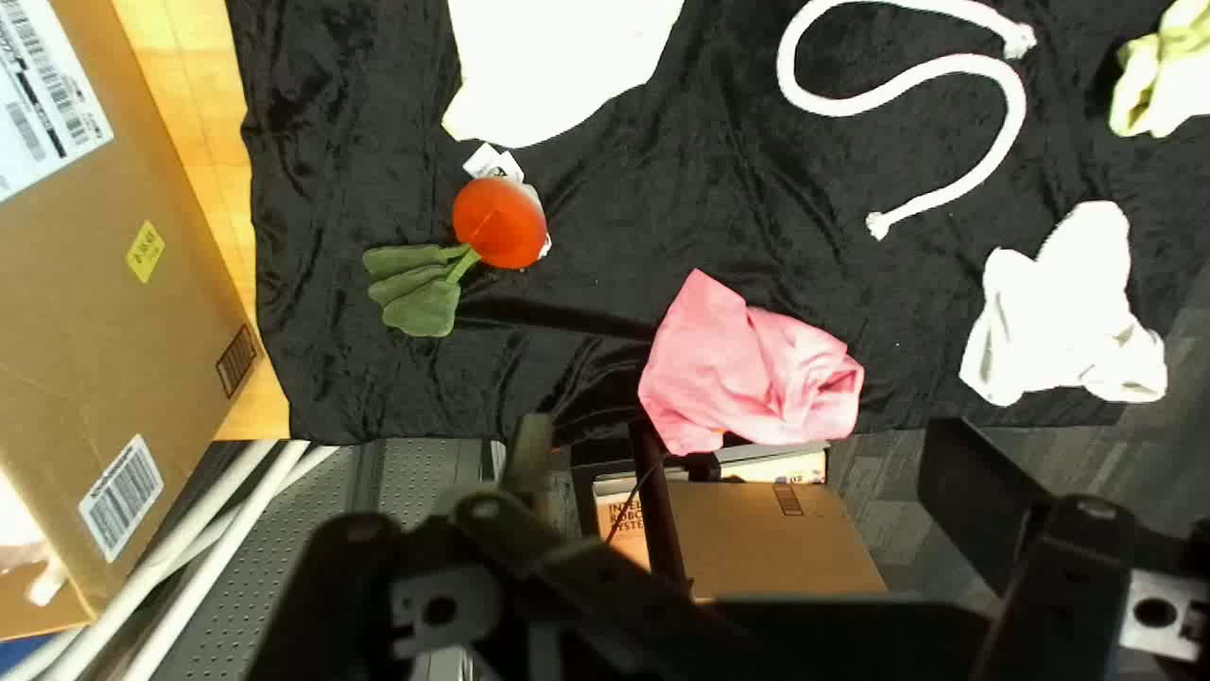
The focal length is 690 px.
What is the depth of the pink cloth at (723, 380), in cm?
76.3
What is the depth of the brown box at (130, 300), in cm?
52.3
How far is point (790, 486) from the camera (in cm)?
131.5
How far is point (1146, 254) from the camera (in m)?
0.720
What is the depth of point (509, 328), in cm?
71.1
